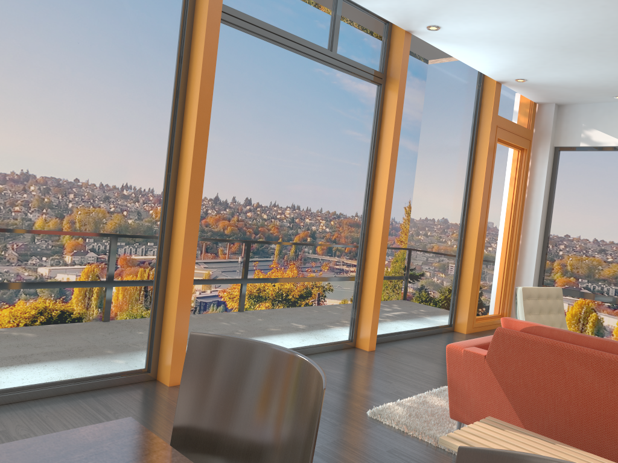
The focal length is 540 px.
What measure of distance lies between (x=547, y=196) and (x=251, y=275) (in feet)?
16.3

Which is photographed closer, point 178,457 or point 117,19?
point 178,457

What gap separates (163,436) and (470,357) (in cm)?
174

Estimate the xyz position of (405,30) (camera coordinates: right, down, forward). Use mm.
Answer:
(936, -1899, 5169)

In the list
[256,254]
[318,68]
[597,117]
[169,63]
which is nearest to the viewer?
[169,63]

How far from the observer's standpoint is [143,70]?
3534 millimetres

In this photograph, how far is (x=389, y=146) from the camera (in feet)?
17.1

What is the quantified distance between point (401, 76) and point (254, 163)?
6.17 ft

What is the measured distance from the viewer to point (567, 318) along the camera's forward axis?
7.27 m

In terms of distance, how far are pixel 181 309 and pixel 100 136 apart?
126cm

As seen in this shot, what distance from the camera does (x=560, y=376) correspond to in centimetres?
264

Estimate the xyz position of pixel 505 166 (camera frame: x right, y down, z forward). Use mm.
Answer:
(2641, -817, 7194)

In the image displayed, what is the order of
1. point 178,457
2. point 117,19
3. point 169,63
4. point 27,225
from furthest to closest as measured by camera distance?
point 169,63 > point 117,19 > point 27,225 > point 178,457

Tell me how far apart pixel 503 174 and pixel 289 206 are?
3815mm

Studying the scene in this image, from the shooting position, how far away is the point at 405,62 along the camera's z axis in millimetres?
5226

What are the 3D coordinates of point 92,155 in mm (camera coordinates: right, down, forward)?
(-1354, -445, 3350)

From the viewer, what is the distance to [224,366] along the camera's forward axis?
1.37 meters

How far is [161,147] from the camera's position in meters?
3.68

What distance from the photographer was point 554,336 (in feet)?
8.92

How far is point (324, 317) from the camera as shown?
5.05 metres

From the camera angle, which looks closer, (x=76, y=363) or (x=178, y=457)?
(x=178, y=457)

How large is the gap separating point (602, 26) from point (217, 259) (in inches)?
149
